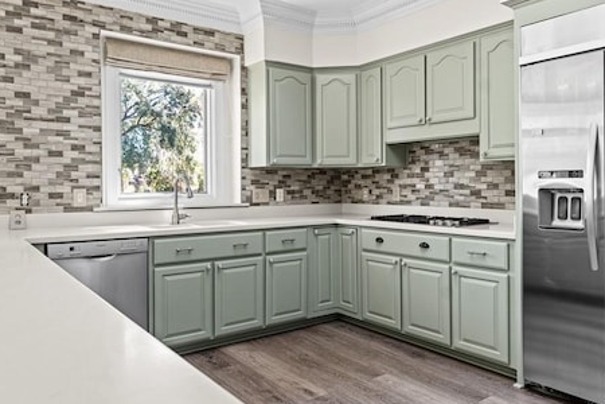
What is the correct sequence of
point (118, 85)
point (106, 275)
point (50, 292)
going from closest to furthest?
point (50, 292) → point (106, 275) → point (118, 85)

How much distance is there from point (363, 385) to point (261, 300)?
1.10 meters

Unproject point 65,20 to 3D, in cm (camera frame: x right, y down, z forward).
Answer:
(-161, -123, 331)

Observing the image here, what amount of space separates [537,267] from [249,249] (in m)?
1.87

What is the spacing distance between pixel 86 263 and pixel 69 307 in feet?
6.38

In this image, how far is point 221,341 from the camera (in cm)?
347

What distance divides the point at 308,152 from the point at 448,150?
1.16 m

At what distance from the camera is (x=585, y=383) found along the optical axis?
2426mm

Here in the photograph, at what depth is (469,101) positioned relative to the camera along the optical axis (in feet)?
10.9

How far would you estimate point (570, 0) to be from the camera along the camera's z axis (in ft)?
8.02

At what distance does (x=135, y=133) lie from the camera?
12.2 ft

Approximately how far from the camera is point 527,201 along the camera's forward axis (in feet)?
8.59

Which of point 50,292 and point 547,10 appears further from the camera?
point 547,10

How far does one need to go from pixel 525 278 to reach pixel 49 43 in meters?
3.29

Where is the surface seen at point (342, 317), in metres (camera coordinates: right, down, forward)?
(0.33, 0.95, 4.08)

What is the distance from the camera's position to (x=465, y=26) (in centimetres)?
332

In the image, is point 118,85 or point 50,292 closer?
point 50,292

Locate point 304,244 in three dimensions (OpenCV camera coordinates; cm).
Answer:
(2, 33, 382)

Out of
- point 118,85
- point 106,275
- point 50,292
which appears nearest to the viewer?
point 50,292

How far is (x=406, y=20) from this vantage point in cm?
377

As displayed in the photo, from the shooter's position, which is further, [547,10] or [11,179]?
[11,179]

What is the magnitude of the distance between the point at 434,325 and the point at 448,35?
6.56ft

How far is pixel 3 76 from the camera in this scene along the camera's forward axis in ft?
10.2
